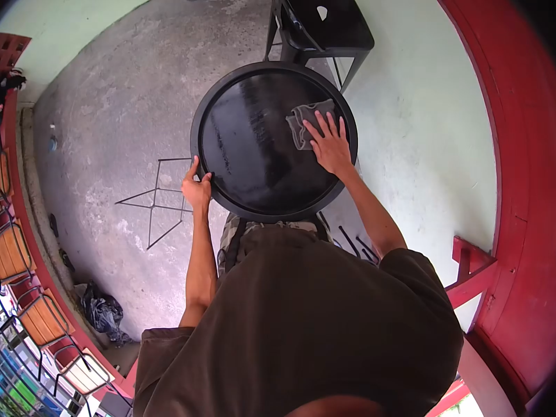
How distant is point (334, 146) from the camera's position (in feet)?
1.762

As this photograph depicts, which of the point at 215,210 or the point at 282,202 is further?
the point at 215,210

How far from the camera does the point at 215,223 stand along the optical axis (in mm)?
1390

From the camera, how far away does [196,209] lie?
1.592ft

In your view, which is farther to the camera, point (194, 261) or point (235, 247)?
point (235, 247)

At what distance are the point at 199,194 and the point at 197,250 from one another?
14.5cm

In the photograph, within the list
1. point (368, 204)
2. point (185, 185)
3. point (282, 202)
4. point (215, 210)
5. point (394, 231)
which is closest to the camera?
point (394, 231)

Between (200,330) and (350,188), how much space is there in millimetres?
427

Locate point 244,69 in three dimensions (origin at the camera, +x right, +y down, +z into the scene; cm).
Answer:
(-8.8, -38.9, 50.1)

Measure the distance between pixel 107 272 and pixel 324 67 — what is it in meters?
2.517

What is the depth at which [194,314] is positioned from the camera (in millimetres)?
323

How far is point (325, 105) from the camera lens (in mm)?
543

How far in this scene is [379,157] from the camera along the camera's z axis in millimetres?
1027

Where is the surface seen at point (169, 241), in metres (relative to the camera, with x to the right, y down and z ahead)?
(-0.815, 0.246, 1.449)

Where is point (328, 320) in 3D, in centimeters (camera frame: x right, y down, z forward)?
(5.8, 12.3, 20.9)

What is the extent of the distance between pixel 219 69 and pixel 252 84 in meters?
0.816

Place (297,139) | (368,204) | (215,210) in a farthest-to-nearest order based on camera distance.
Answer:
(215,210)
(297,139)
(368,204)

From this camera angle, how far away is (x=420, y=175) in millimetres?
712

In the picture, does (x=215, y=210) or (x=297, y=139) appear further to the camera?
(x=215, y=210)

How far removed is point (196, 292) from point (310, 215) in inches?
14.97

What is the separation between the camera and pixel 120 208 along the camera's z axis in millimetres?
1358

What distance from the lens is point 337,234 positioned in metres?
1.361

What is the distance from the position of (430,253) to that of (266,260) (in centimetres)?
75.8
